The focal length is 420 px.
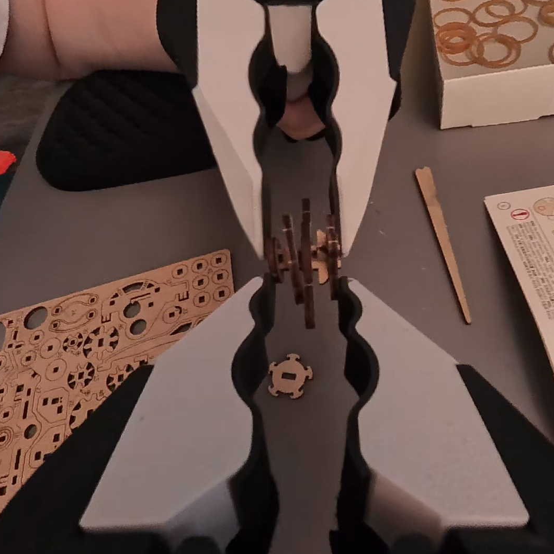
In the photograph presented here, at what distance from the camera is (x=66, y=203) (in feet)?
1.089

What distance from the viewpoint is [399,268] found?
0.730ft

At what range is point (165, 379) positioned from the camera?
3.59 inches

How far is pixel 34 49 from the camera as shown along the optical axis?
0.366m

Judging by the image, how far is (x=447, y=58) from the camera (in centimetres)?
29.9

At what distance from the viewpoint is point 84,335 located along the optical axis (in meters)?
0.255

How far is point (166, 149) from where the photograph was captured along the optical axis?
0.308 meters

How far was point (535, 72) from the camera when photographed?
0.228m

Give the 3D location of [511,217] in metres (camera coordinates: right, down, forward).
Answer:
(0.125, -0.030, 0.215)

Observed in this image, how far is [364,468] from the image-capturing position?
0.221 feet

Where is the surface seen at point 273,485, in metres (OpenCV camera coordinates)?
(-0.001, 0.094, 0.180)

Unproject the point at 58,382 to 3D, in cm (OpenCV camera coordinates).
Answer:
(-12.0, 6.1, 24.2)
